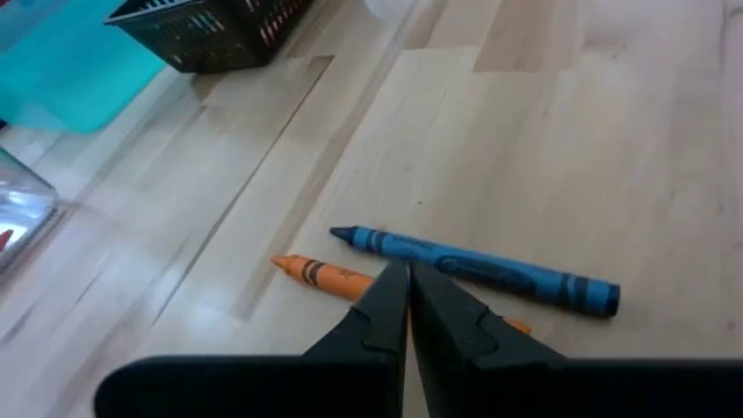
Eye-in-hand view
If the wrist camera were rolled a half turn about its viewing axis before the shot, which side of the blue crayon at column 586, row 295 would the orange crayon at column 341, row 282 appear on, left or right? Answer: right
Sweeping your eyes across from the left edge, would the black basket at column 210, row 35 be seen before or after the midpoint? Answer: before
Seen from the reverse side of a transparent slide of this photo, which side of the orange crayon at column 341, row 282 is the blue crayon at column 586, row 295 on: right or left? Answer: left
